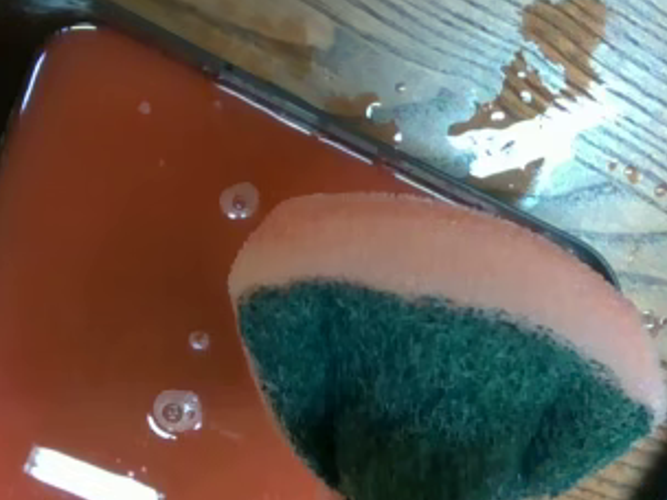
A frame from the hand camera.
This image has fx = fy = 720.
Q1. width of the sponge (meters)? Tell me briefly.
A1. Looks like 0.039 m.

